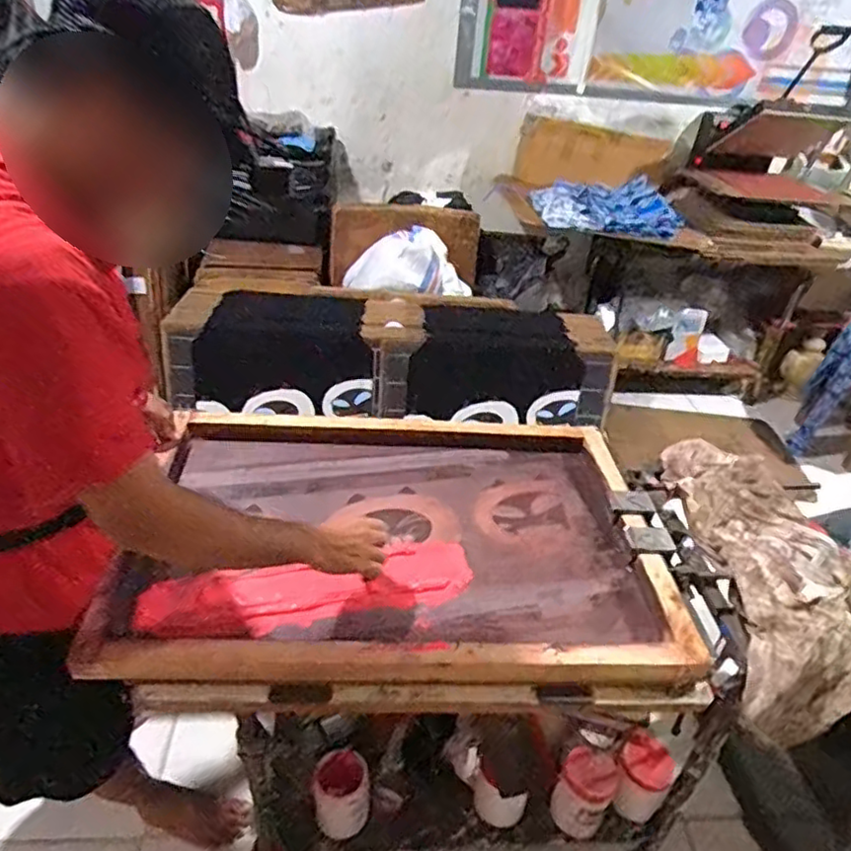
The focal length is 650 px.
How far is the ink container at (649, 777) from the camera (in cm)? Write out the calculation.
Edges: (643, 729), (643, 824)
Physical span: about 18.8 cm
Span in the image = 824 - 729 = 95 px
Distance = focal length * physical span / span in the image = 650 * 18.8 / 95 = 128.6 cm
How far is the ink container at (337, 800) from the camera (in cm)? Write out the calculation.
Edges: (335, 749), (350, 839)
Physical span: about 17.4 cm
Span in the image = sqrt((350 - 335)^2 + (839 - 749)^2) = 91 px
Distance = focal length * physical span / span in the image = 650 * 17.4 / 91 = 124.3 cm
